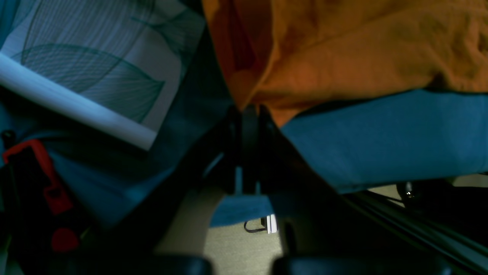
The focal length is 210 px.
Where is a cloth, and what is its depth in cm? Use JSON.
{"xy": [310, 52], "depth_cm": 16.0}
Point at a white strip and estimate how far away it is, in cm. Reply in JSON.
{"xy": [21, 80], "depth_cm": 11.8}
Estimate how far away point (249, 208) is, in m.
0.181
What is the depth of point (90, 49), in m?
0.139
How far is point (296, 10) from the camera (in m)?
0.159
